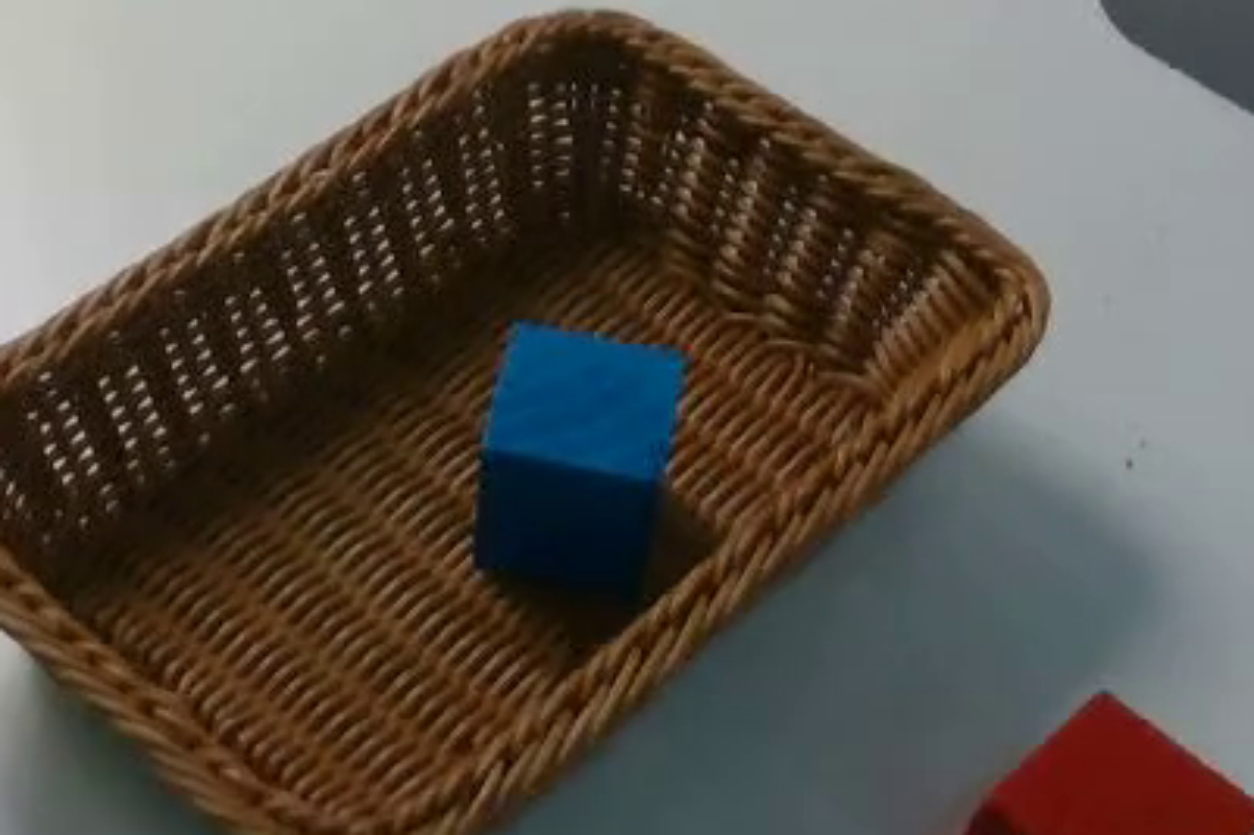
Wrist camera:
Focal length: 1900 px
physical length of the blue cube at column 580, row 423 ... 7.0 centimeters.
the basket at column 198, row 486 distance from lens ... 57.1 centimeters.
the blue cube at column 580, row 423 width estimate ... 4.8 centimeters.
